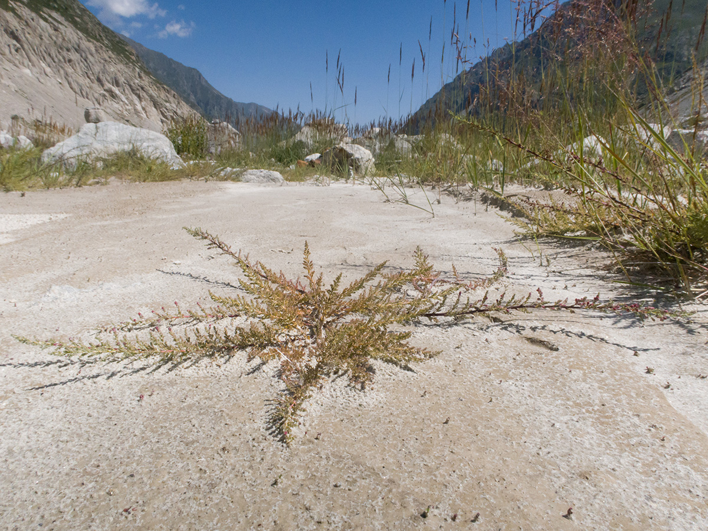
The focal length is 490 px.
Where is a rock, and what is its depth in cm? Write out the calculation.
Pixel: (112, 144)
Opposite edges: (42, 154), (170, 143)
Span in pixels = √((170 − 42)² + (154 − 143)²) = 128 px
Real span ≈ 110.4 cm
Depth = focal length × real span ÷ span in pixels = 490 × 110.4 ÷ 128 = 422.6 cm
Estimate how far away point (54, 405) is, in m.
1.250
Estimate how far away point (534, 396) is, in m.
1.276
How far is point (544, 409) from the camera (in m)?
1.252
